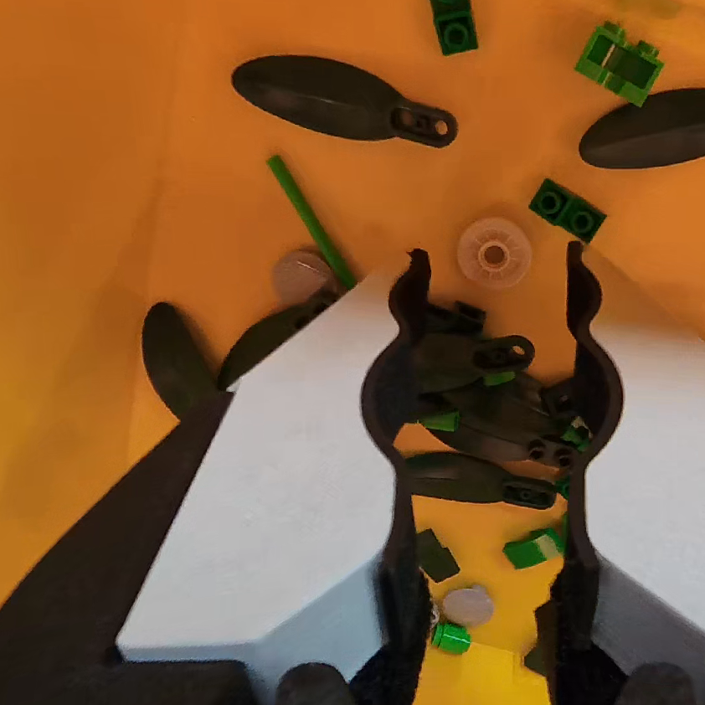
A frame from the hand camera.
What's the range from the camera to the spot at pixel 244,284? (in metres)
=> 0.175 m
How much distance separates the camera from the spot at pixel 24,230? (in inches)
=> 5.2 in
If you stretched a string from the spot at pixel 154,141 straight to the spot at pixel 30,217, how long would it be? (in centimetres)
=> 3.6 cm
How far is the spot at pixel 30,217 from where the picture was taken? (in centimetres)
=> 13.3 cm
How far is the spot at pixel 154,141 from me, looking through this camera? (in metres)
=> 0.158 m
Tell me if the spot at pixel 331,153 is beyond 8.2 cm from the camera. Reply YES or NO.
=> YES
